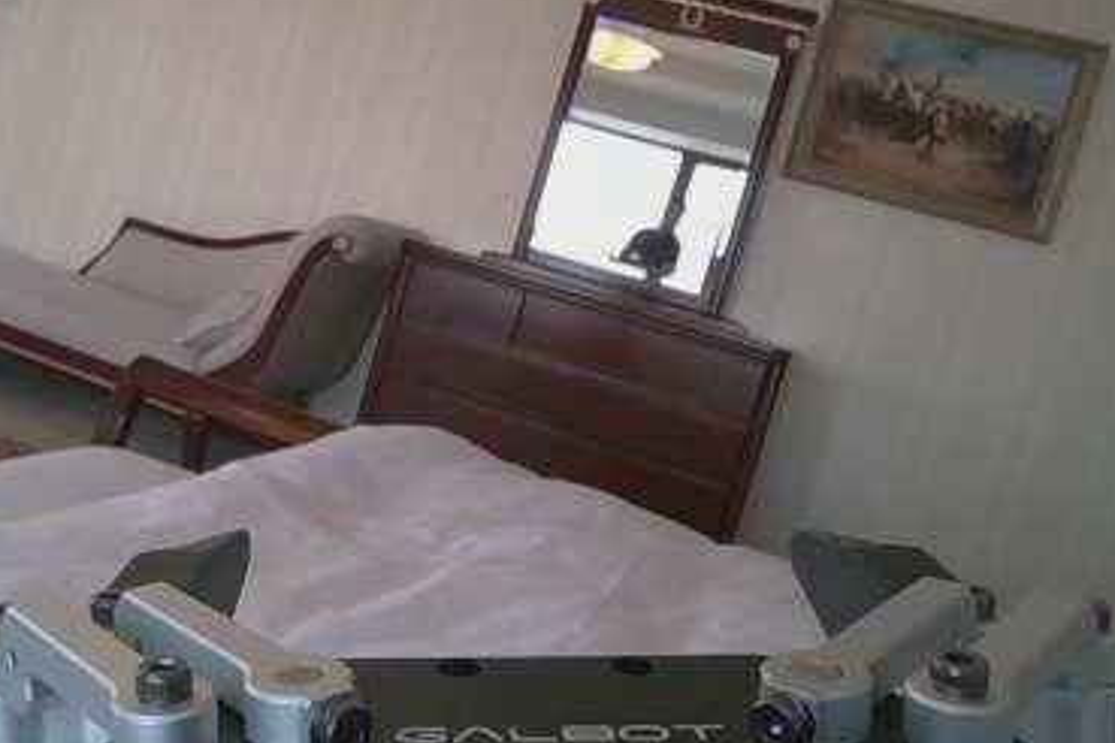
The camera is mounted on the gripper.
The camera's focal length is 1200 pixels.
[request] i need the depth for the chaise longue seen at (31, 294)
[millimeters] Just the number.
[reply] 3663
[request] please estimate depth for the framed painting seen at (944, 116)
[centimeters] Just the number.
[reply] 354.3
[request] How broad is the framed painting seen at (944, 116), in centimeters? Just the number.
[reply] 78.3
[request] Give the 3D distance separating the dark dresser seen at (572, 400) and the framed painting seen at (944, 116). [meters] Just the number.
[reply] 1.412
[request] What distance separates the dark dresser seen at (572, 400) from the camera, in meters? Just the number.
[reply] 3.352
